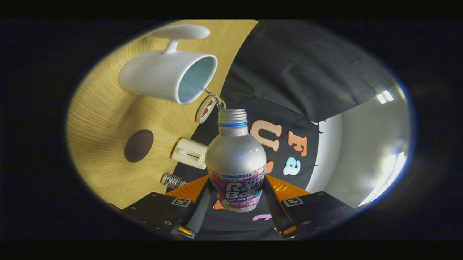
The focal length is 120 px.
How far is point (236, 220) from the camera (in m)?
0.730
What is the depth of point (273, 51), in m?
0.566
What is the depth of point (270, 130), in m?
1.043
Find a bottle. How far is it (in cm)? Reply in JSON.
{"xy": [235, 152], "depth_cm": 10.1}
